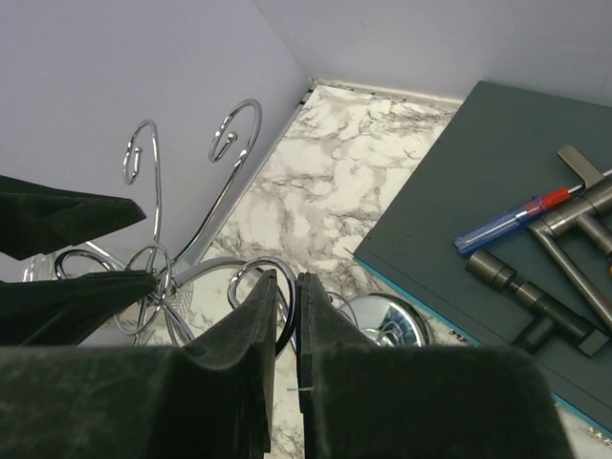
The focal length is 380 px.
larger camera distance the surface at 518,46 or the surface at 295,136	the surface at 295,136
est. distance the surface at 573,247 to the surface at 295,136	48.5 centimetres
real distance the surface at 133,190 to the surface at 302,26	39.6 centimetres
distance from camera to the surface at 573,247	35.6 centimetres
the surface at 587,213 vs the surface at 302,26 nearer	the surface at 587,213
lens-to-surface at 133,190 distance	62.2 centimetres
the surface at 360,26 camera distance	54.5 centimetres
